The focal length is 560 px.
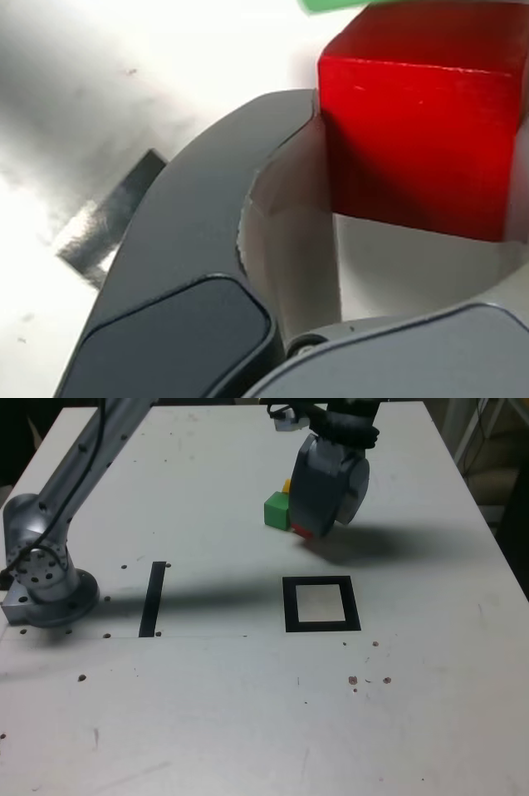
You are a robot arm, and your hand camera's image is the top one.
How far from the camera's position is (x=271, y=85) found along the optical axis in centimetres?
17.6

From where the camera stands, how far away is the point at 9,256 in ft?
1.028

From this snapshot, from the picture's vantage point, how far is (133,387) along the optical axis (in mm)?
67

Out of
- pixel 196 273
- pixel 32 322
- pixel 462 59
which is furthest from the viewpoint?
pixel 32 322

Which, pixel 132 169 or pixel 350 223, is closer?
pixel 350 223

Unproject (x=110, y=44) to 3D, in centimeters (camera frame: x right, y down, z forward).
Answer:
(-5.2, -5.3, 19.5)

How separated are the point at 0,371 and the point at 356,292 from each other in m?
0.304

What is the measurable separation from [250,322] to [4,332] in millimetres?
348

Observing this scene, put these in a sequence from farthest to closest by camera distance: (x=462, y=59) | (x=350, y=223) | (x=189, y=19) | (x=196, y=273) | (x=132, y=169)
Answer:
(x=132, y=169) > (x=350, y=223) > (x=189, y=19) > (x=462, y=59) > (x=196, y=273)

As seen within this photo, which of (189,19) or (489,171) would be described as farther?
(189,19)

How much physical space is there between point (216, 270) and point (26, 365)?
1.175 ft

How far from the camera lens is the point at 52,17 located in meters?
0.200

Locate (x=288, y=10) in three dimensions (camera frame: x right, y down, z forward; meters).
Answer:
(0.007, -0.054, 0.158)

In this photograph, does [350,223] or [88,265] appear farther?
[88,265]

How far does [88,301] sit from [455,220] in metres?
0.237

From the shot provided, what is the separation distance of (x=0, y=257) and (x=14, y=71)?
13.1 cm

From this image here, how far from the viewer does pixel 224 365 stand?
0.067 meters

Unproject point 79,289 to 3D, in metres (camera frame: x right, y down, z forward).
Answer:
(-0.093, 0.045, 0.303)

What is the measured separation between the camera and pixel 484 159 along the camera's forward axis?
10.3cm

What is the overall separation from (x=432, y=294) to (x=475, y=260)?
2.4cm

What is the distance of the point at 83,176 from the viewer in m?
0.246

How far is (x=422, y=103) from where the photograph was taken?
10.3 centimetres

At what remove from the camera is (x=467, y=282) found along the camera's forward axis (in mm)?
189
